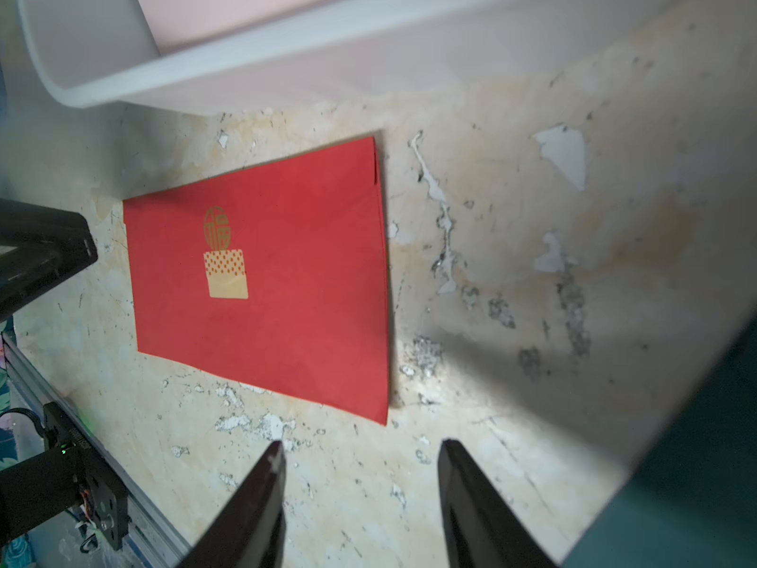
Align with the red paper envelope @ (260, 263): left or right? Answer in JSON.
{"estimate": "left"}
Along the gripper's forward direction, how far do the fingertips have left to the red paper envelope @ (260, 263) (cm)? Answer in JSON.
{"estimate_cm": 9.3}
